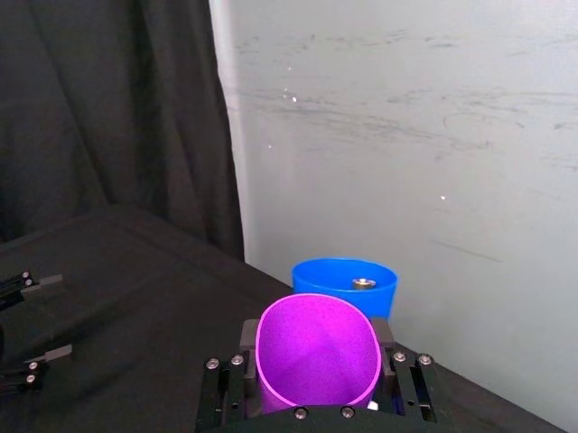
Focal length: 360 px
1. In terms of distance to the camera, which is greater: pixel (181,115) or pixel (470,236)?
pixel (181,115)
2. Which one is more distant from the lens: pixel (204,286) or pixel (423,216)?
pixel (423,216)
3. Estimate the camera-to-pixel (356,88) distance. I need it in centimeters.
~62.8 cm
